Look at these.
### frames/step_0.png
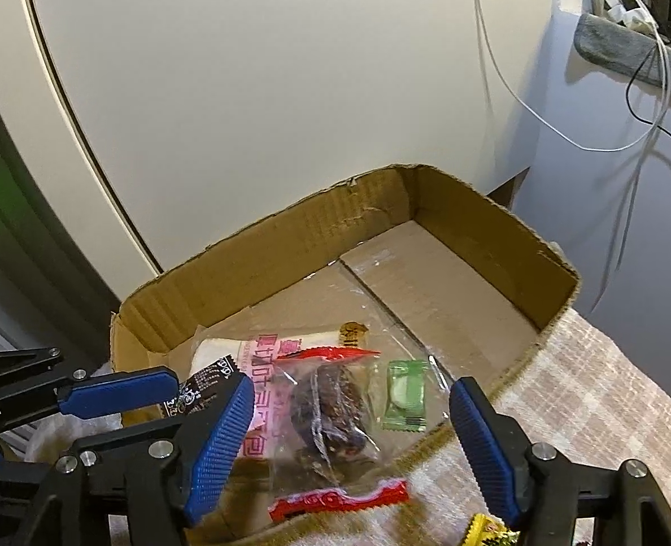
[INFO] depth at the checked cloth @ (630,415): 16 cm.
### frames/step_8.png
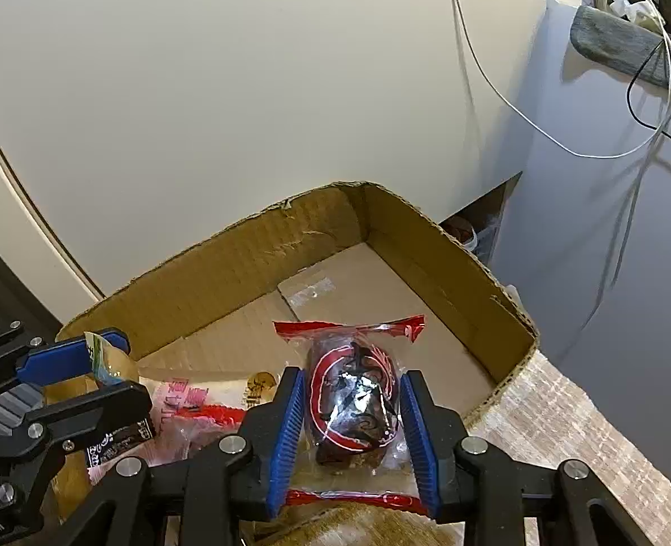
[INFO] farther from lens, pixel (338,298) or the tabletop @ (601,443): Pixel (338,298).
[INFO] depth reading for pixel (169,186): 23 cm.
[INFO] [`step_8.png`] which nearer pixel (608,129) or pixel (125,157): Pixel (125,157).
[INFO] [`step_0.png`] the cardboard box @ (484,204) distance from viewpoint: 22 cm.
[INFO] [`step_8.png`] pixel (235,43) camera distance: 19 cm.
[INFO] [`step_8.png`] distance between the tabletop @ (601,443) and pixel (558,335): 59 cm.
